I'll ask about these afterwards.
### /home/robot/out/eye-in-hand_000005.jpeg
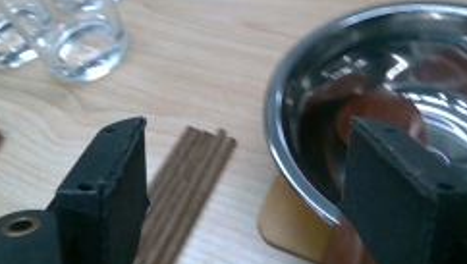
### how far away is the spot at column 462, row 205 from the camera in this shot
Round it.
3in

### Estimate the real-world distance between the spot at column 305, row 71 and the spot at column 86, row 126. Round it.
6in

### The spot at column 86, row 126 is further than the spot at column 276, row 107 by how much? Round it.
3in

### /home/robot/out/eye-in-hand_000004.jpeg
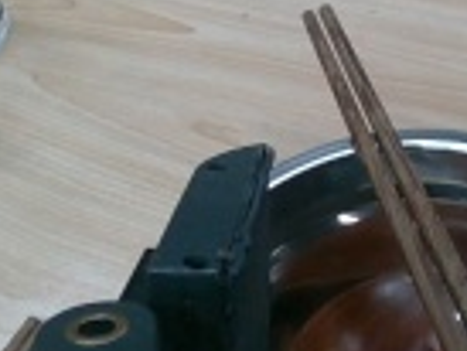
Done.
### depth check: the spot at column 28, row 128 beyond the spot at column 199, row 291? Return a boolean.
true

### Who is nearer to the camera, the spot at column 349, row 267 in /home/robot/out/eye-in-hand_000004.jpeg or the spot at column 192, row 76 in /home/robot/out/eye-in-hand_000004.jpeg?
the spot at column 349, row 267 in /home/robot/out/eye-in-hand_000004.jpeg

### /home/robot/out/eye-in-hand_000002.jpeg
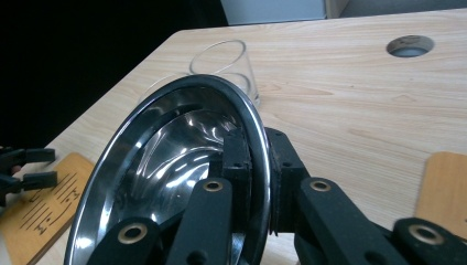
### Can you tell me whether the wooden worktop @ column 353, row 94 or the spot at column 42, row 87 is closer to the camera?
the wooden worktop @ column 353, row 94

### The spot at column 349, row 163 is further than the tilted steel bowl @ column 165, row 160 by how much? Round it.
2in

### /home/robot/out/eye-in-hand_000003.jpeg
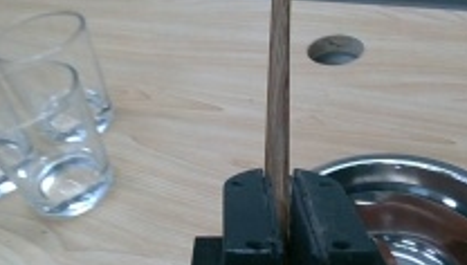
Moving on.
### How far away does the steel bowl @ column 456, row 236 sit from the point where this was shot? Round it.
10in

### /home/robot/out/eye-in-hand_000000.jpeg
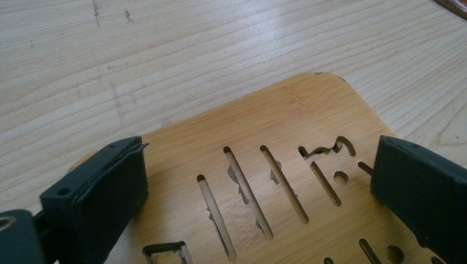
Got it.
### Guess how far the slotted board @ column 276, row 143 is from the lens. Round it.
4in

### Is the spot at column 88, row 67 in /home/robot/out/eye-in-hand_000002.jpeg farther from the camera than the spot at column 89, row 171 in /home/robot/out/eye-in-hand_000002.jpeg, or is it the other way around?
the spot at column 88, row 67 in /home/robot/out/eye-in-hand_000002.jpeg

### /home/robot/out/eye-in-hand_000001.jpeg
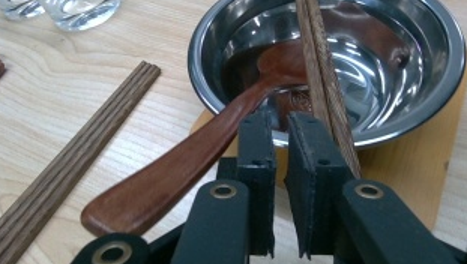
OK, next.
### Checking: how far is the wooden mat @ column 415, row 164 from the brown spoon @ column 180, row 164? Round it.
5in

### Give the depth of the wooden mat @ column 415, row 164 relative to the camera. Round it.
7in

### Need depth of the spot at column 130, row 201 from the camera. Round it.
3in

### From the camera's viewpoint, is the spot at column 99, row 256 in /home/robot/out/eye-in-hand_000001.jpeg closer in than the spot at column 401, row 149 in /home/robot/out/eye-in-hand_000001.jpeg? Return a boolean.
true

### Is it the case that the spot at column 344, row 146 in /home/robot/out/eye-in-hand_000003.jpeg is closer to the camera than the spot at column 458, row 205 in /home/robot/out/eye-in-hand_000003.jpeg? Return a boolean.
false

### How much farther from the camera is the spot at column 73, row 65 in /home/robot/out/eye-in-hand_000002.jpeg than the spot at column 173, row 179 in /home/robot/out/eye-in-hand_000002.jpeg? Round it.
40in

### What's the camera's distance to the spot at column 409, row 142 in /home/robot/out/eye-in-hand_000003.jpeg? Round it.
13in

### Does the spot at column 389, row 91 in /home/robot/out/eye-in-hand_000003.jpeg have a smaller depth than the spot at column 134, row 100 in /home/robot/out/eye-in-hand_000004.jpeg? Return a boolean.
false

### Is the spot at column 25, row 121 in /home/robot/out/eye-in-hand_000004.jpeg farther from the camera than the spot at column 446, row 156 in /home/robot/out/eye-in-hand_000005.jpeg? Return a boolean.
true

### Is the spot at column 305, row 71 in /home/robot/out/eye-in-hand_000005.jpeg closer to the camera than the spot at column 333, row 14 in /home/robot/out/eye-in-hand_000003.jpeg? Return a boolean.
true

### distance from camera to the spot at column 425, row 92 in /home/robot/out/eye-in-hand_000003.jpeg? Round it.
15in

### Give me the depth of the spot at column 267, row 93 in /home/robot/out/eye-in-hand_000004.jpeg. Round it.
12in

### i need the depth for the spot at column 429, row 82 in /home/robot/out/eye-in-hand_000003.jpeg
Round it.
15in

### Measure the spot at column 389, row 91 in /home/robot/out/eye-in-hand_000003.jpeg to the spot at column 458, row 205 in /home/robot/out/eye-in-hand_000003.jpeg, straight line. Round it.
6in

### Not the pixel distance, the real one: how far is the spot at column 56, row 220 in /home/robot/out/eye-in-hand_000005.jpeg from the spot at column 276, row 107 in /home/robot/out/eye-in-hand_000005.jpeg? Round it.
5in

